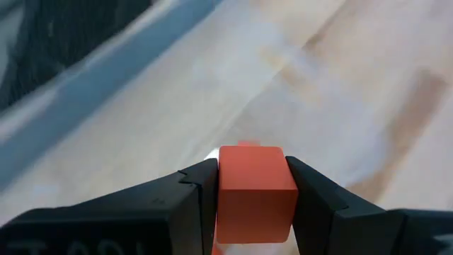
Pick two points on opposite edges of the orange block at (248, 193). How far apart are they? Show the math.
Physical span ≈ 2.9 cm
Edge pixels: (218, 192), (297, 196)
Span in pixels = √((297 - 218)² + (196 - 192)²) = 79 px
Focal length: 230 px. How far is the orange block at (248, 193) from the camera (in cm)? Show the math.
Distance = focal length · physical span / span in pixels = 230 · 2.9 / 79 = 8.4 cm
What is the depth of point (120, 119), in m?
0.21
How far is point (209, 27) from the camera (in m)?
0.25
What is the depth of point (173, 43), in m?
0.24
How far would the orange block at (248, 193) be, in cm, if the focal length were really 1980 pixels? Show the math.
Distance = focal length · physical span / span in pixels = 1980 · 2.9 / 79 = 72.7 cm
